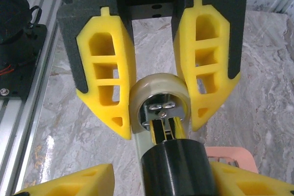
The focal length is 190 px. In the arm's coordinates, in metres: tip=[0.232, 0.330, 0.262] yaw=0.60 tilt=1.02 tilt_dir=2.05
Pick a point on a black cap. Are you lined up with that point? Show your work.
Black cap: pixel (179, 177)
Spot straight below the gripper: (159, 172)
Error right in the picture ~ 0.001 m
Error up in the picture ~ -0.008 m
Picture right, in the arm's axes = (cos(yaw), sin(yaw)) = (cos(0.60), sin(0.60)) = (0.825, 0.565)
Picture up, in the arm's axes = (-sin(yaw), cos(yaw)) = (-0.565, 0.825)
Move = error right * picture right + error up * picture up = 0.001 * (0.825, 0.565) + (-0.008) * (-0.565, 0.825) = (0.005, -0.006) m
Target = tip + move = (0.232, 0.330) + (0.005, -0.006) = (0.237, 0.324) m
Distance to move = sqrt(0.005**2 + (-0.006)**2) = 0.008 m
Lined up (within 0.02 m)? 0.008 < 0.02, so yes
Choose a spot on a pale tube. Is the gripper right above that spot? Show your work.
Pale tube: pixel (158, 80)
Spot straight below the gripper: (159, 172)
Error right in the picture ~ -0.004 m
Error up in the picture ~ 0.042 m
Picture right, in the arm's axes = (cos(yaw), sin(yaw)) = (cos(0.60), sin(0.60)) = (0.825, 0.565)
Picture up, in the arm's axes = (-sin(yaw), cos(yaw)) = (-0.565, 0.825)
Move = error right * picture right + error up * picture up = -0.004 * (0.825, 0.565) + 0.042 * (-0.565, 0.825) = (-0.027, 0.032) m
Target = tip + move = (0.232, 0.330) + (-0.027, 0.032) = (0.205, 0.362) m
Distance to move = sqrt((-0.027)**2 + 0.032**2) = 0.042 m
Lined up (within 0.02 m)? 0.042 >= 0.02, so no
